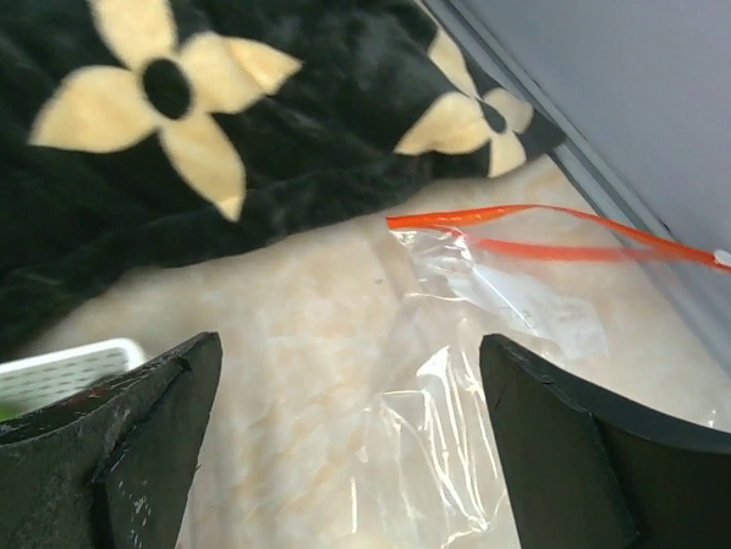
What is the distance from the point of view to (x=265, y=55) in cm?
28.1

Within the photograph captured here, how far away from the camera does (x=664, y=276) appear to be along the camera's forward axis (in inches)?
13.29

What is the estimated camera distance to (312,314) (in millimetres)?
367

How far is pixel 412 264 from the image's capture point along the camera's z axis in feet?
1.215

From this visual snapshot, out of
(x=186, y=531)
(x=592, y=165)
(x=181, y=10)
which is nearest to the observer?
(x=181, y=10)

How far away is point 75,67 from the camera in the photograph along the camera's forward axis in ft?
0.858

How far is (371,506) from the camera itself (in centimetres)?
30.9

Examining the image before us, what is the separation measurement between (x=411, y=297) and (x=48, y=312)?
0.272 meters

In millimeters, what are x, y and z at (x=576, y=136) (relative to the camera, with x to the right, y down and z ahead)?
(175, -115, 399)

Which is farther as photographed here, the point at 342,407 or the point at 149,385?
the point at 342,407

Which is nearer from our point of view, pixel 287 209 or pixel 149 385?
pixel 149 385

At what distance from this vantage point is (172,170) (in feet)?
0.977

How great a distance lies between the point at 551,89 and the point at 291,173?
0.263 m

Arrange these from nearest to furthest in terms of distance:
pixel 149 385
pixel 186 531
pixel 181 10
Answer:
pixel 149 385 → pixel 181 10 → pixel 186 531

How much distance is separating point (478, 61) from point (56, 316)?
1.448 ft

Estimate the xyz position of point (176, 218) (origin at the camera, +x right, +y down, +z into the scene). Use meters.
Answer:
(-0.127, -0.038, 0.321)

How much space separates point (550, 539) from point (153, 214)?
0.298 metres

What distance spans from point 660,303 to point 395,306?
18.5 cm

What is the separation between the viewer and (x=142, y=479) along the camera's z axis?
9.5cm

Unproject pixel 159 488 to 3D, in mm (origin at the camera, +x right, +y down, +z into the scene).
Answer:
(-45, 47, 103)

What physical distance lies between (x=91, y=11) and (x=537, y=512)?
0.314 meters

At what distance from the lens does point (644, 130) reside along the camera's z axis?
354mm
